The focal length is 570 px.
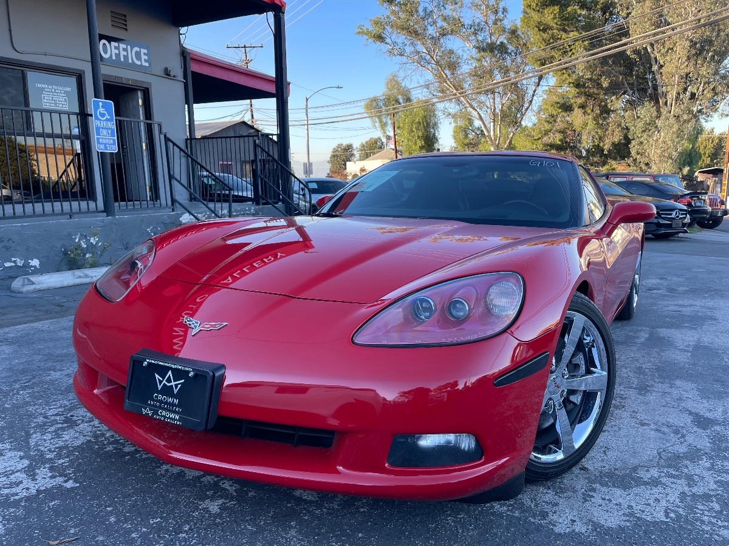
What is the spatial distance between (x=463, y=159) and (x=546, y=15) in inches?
1283

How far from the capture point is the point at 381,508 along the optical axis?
6.23 ft

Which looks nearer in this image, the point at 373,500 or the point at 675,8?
the point at 373,500

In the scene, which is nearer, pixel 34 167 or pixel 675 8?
pixel 34 167

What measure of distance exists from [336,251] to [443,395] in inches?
32.4

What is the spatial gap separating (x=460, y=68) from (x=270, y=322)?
114 feet

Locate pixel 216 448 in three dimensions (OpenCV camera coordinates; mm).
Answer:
(-433, 513, 1668)

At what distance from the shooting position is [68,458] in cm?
221

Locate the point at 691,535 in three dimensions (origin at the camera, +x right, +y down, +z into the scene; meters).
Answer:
(1.01, 0.82, 1.77)

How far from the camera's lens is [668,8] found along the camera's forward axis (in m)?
26.1

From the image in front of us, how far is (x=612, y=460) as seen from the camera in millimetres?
2273

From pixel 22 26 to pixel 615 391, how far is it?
28.2 feet

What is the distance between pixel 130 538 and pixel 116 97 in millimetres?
9718

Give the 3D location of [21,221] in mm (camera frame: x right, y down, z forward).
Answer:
(-3597, -545, 5980)

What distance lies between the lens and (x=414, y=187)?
3.27 meters

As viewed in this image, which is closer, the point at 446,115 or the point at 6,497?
the point at 6,497

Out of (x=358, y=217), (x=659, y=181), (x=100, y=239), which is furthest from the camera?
(x=659, y=181)

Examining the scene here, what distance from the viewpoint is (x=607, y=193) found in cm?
1086

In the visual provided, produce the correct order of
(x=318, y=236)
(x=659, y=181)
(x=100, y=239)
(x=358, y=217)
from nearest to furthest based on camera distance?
(x=318, y=236)
(x=358, y=217)
(x=100, y=239)
(x=659, y=181)

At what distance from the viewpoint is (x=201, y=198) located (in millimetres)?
9344

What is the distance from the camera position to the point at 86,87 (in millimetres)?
8664

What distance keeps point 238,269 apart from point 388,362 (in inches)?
30.4

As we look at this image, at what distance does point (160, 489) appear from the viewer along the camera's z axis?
1985 millimetres
